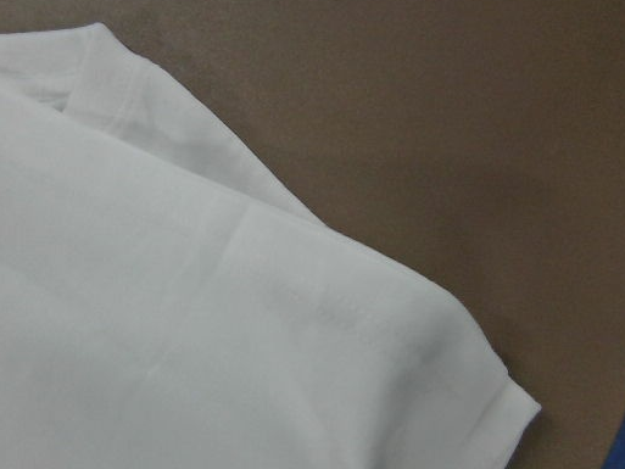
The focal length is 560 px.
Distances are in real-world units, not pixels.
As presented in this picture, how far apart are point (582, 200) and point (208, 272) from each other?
130mm

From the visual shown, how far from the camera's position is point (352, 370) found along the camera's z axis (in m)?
0.17

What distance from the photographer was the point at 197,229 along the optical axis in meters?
0.20

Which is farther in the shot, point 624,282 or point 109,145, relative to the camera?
point 109,145

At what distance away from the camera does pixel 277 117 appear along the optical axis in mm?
206

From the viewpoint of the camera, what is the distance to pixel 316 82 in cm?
20.6

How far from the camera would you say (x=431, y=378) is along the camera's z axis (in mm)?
176

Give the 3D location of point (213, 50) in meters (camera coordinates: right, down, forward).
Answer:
(-0.038, -0.070, 0.213)

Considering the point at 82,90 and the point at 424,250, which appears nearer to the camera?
the point at 424,250

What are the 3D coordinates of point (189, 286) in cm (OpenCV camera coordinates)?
(-4.4, 1.9, 20.1)

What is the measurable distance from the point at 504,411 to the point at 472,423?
12mm

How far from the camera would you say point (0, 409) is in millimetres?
209

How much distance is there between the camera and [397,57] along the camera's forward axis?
7.98 inches

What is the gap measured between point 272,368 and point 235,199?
6.0 centimetres

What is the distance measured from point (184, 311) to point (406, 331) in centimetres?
7.9

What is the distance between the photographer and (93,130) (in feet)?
0.70

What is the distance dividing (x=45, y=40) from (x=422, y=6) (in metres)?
0.15

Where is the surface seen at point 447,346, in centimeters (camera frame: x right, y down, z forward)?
(4.2, 3.4, 17.5)

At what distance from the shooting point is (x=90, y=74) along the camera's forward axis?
0.710 ft

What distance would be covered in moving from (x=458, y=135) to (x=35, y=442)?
0.19 metres
